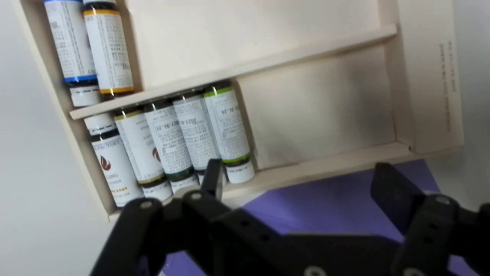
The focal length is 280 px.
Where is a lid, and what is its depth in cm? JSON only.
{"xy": [99, 123], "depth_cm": 21.7}
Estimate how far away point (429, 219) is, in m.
0.096
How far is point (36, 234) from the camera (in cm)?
26.9
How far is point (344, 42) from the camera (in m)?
0.211
